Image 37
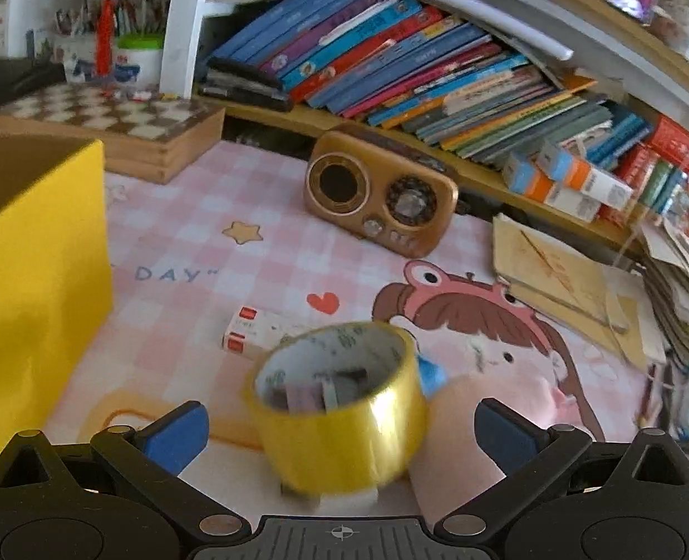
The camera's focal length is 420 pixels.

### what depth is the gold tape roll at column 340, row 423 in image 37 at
15.1 cm.

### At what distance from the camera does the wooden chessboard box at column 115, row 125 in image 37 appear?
36.1 cm.

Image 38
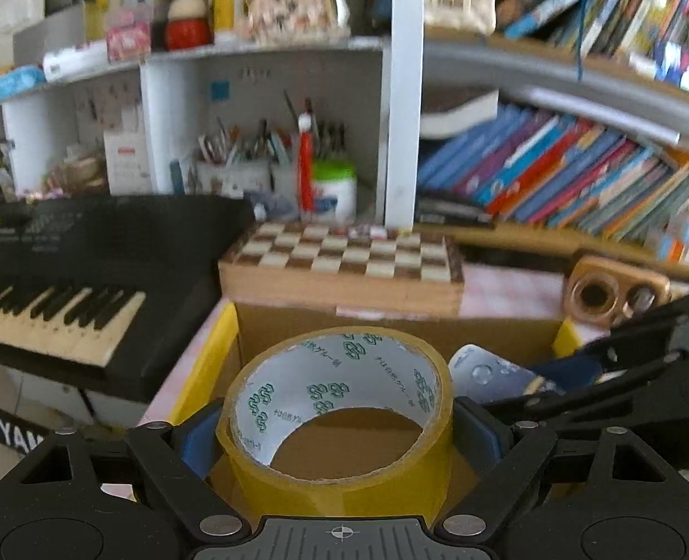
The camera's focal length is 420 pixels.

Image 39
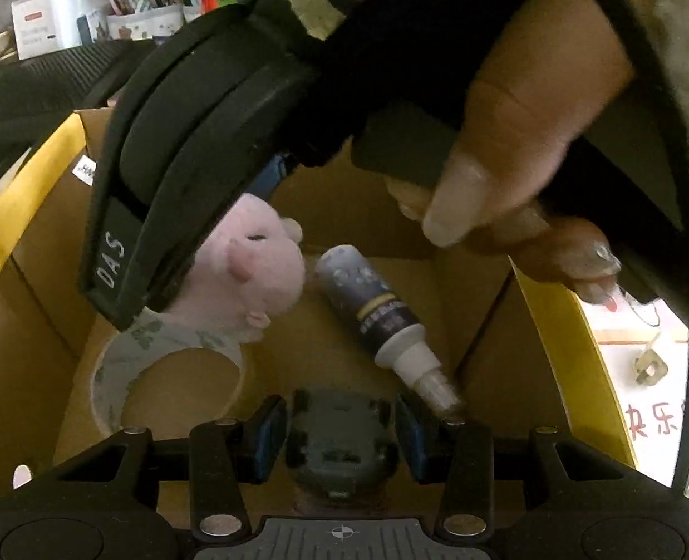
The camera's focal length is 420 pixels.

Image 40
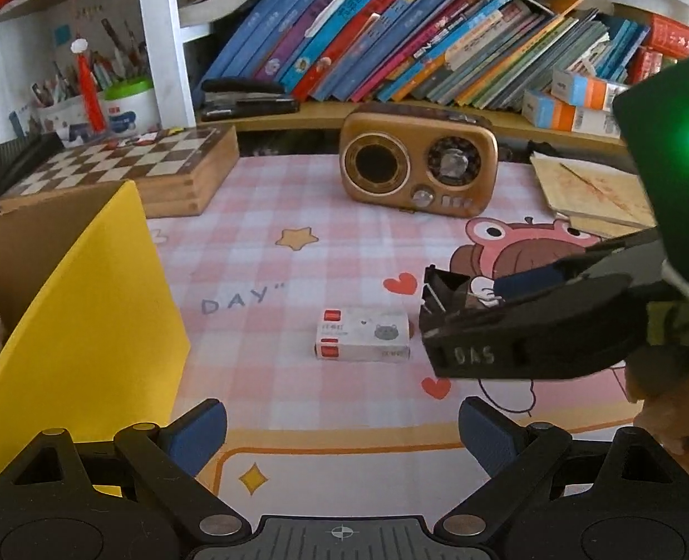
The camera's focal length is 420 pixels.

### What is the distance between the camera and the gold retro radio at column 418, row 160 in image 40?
34.2 cm.

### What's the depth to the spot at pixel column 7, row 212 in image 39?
14.3 cm.

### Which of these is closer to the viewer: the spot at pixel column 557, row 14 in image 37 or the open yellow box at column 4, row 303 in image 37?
The open yellow box at column 4, row 303 in image 37.

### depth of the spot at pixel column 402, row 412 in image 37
16.6 cm.

